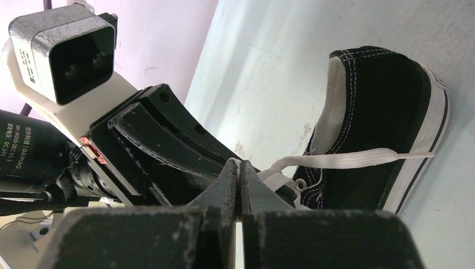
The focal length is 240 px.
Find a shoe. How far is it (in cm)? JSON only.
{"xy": [381, 125], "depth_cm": 14.2}
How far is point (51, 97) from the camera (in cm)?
12.8
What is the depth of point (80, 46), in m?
0.123
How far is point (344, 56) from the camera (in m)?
0.134
